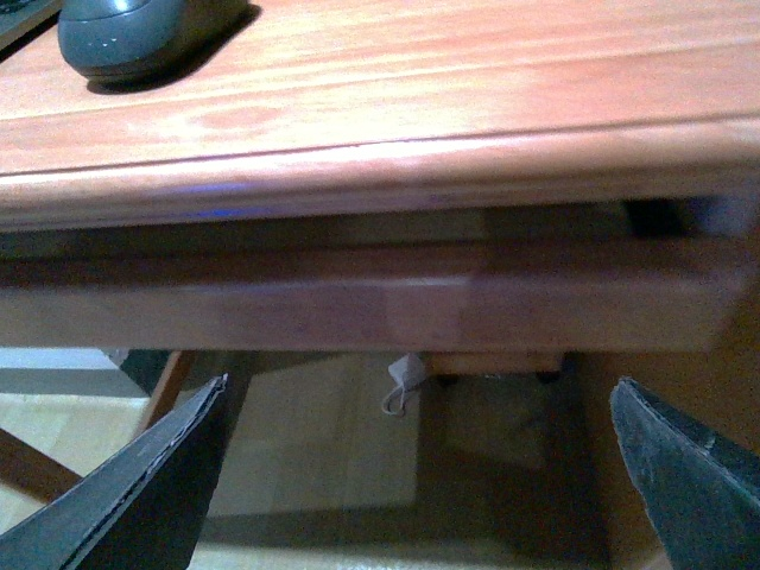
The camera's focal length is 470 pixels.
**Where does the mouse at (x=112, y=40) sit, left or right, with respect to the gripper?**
Left.

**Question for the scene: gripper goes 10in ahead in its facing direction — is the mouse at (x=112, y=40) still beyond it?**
No.

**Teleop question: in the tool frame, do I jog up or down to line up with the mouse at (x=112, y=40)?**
Up.

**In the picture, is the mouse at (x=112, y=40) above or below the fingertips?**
Above.

